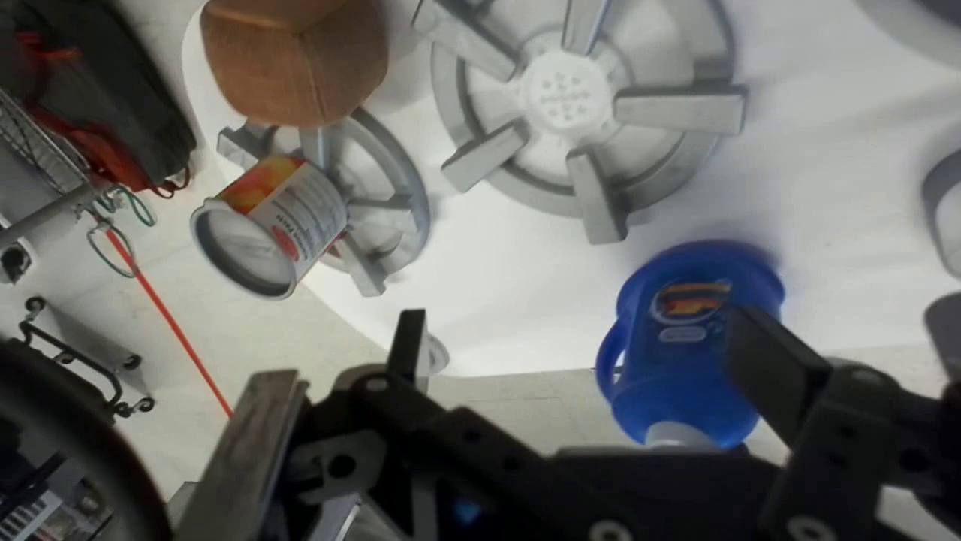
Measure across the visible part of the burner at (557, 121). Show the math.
Physical span ≈ 13.5 cm
Edges: (444, 121), (742, 121)
Apparent span = 742 − 444 = 298 px
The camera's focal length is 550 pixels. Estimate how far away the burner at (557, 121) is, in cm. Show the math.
Depth = focal length × physical span ÷ apparent span = 550 × 13.5 ÷ 298 = 24.9 cm
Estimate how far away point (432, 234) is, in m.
0.34
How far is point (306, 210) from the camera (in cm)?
29.5
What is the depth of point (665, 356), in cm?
22.4
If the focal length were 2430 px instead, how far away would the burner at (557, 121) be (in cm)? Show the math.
Depth = focal length × physical span ÷ apparent span = 2430 × 13.5 ÷ 298 = 110.1 cm
